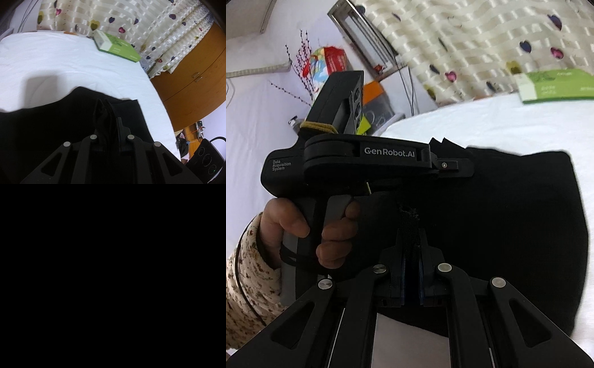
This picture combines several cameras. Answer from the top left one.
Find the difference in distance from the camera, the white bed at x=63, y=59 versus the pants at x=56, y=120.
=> 7.4 cm
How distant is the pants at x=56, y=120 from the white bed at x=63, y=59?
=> 15.6 cm
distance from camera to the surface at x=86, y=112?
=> 14.5 cm
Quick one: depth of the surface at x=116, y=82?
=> 24.8 cm
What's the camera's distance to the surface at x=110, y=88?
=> 22.1 cm
